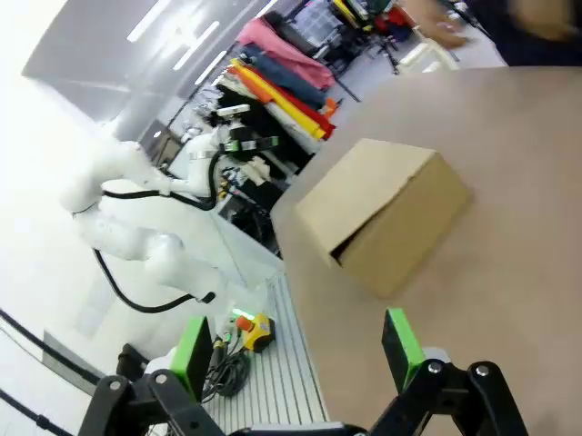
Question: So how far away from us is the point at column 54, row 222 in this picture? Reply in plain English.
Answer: Close to 175.3 cm.

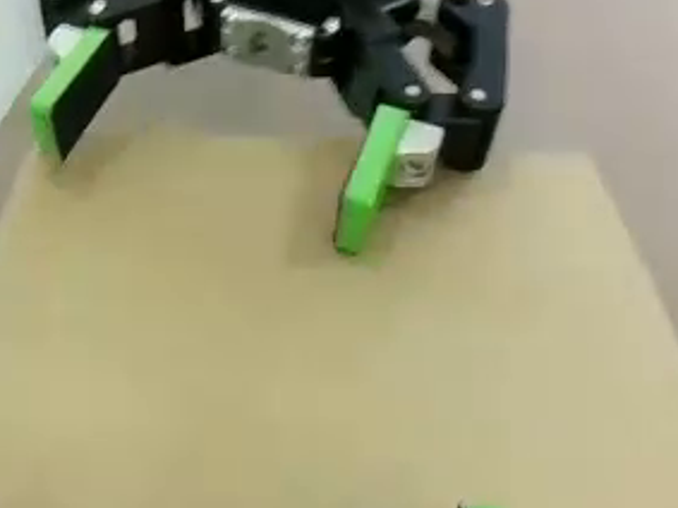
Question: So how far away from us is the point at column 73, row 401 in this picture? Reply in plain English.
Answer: Close to 18.9 cm.

